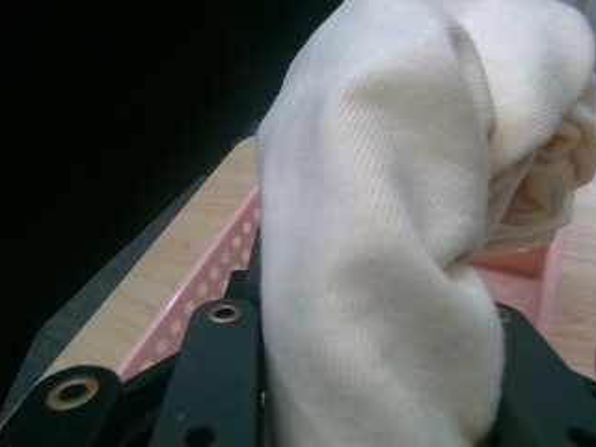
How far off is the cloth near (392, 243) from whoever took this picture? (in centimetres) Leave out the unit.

5.8

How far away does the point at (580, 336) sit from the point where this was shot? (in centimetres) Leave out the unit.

24.5

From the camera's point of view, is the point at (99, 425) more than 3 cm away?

yes

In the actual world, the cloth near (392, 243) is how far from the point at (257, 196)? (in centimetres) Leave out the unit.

26.7

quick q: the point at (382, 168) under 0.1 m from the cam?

yes

